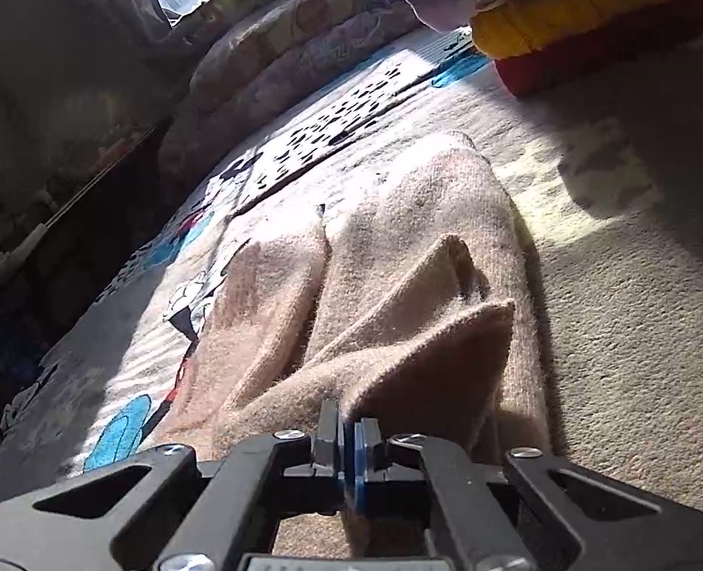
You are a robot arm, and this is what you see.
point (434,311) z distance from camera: 23 cm
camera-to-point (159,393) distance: 42 cm
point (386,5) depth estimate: 111 cm
